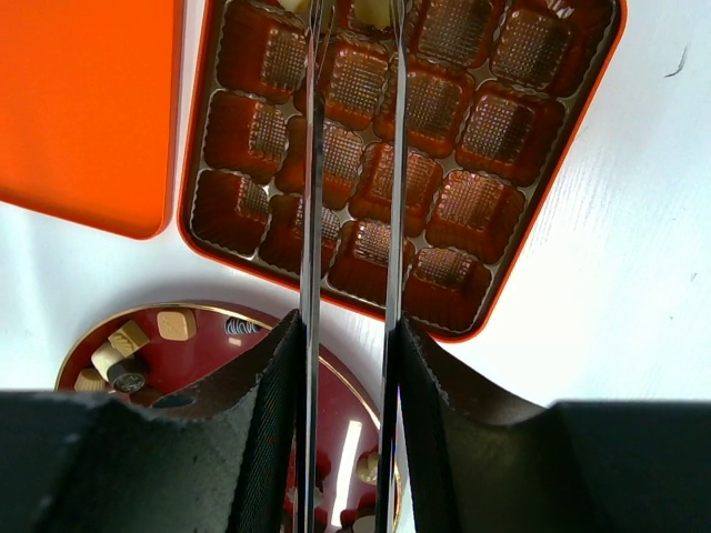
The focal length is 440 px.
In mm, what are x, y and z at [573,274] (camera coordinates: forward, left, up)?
(270, -135, -5)

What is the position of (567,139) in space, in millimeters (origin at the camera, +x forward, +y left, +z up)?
(194, -94, 57)

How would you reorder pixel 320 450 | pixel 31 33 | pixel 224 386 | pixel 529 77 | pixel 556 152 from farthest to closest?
pixel 320 450 > pixel 31 33 > pixel 529 77 > pixel 556 152 > pixel 224 386

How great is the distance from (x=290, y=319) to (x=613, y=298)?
0.751 ft

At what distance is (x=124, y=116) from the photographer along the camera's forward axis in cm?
28.8

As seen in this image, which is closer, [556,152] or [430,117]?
[556,152]

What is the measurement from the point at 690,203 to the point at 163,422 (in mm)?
293

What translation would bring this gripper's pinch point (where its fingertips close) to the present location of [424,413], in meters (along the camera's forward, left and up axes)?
(-0.073, -0.015, -0.008)

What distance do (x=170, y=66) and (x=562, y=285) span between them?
0.28 m

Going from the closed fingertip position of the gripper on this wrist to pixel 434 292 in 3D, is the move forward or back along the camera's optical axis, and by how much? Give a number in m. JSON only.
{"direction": "forward", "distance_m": 0.123}

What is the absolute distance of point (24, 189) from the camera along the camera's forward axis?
1.063ft

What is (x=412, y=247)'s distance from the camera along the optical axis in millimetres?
233

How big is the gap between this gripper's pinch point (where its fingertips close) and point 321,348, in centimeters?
17.5

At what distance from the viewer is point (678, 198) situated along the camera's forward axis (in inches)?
9.59

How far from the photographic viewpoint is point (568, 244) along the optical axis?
0.26 m

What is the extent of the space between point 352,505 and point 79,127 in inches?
14.24

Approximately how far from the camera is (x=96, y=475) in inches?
1.30

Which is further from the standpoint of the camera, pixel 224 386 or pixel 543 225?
pixel 543 225

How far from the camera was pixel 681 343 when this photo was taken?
27.2 cm

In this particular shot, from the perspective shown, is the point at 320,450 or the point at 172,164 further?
the point at 320,450

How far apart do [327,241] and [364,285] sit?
37 millimetres

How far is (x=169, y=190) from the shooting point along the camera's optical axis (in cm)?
29.9

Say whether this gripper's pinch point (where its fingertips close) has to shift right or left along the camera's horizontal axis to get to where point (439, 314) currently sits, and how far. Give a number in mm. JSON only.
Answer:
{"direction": "right", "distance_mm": 50}

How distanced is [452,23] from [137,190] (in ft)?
0.77

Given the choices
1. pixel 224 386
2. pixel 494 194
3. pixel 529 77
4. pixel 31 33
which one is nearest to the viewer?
pixel 224 386

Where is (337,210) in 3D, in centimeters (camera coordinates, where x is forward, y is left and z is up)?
(25.6, 1.2, 3.3)

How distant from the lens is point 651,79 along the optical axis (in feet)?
0.74
